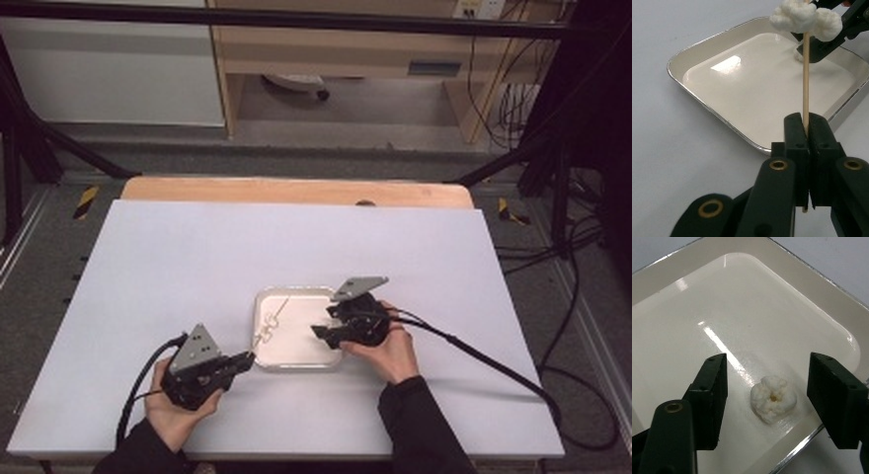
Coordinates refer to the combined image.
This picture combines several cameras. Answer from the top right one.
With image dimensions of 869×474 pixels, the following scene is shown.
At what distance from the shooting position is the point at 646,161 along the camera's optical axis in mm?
161

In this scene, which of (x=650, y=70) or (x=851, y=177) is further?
(x=650, y=70)

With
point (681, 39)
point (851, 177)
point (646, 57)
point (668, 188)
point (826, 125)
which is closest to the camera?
point (851, 177)

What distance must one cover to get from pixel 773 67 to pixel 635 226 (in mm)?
171

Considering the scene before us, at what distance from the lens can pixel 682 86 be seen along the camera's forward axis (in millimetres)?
182

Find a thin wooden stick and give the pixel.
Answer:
(806, 74)

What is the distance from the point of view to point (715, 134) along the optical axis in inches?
6.82

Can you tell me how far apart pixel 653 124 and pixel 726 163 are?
2.74 inches

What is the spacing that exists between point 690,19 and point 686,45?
63 mm

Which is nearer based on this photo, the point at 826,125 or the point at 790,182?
the point at 790,182

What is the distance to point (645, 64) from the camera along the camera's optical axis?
231mm

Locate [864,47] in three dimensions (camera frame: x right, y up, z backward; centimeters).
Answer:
(14.2, 8.8, -25.0)

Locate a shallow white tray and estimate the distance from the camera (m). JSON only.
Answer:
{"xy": [694, 49], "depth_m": 0.219}

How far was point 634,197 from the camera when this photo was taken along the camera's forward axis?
5.70 inches

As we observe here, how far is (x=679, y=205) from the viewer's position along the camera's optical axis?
5.51 inches

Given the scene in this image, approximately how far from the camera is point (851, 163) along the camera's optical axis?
0.067 m

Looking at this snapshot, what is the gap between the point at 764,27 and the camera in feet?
0.856

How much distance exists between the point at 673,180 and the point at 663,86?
0.318ft

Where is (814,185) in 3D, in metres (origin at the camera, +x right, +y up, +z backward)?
(0.024, -0.025, -0.077)
